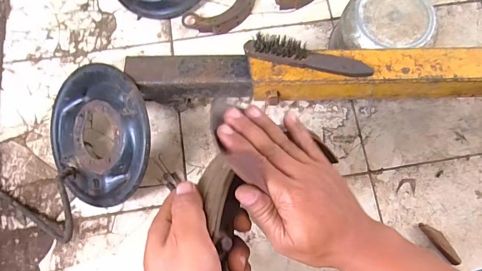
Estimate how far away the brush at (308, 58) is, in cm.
58.1
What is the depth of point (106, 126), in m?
0.622
